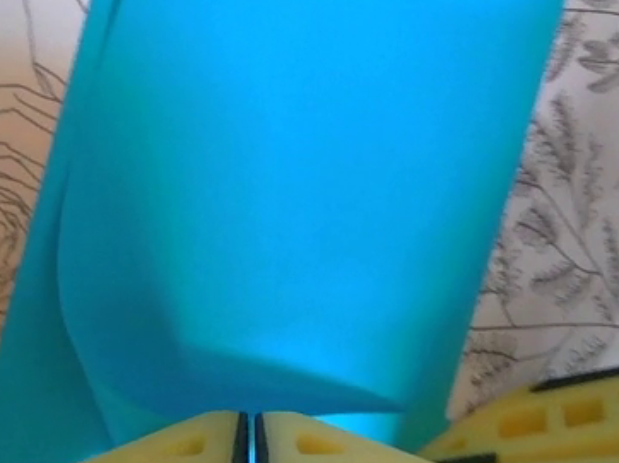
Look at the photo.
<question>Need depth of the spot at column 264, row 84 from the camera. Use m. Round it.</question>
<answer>0.10 meters.</answer>
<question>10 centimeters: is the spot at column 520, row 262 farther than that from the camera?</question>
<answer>Yes.</answer>
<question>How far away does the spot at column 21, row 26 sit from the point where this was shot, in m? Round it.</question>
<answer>0.08 meters.</answer>
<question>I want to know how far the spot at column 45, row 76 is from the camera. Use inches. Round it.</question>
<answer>3 inches.</answer>
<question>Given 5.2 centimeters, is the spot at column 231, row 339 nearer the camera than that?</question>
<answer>No.</answer>
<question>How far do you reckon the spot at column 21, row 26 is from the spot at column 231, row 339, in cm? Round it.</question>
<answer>6 centimeters.</answer>
